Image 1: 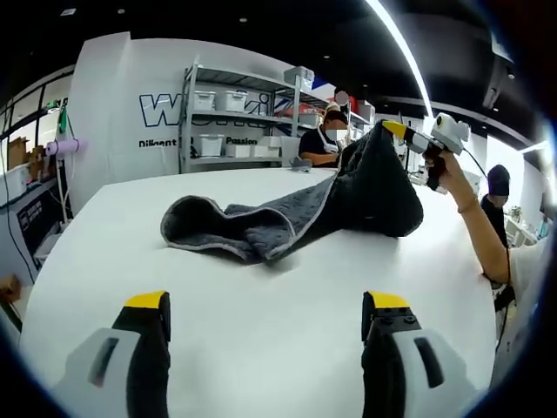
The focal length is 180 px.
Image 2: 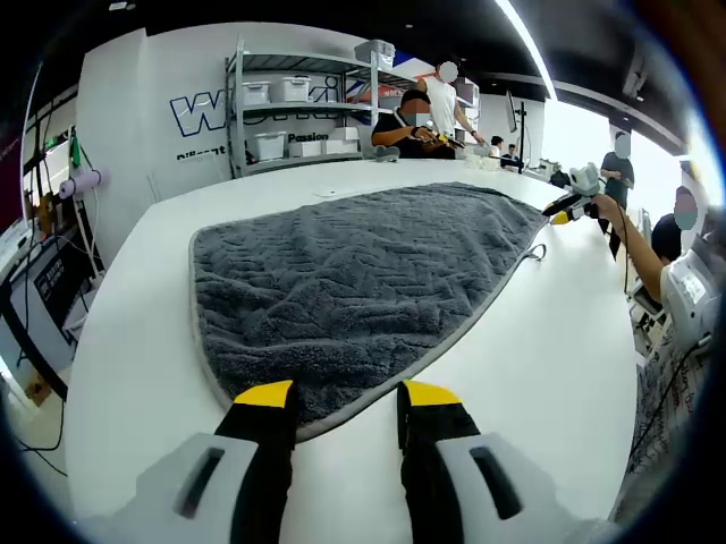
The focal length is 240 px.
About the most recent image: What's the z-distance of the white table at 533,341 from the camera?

About 0.14 m.

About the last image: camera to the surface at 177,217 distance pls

About 0.45 m.

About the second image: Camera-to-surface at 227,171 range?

About 2.09 m.

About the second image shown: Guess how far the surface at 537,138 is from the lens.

About 4.16 m.

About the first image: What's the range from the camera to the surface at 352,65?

About 2.91 m.

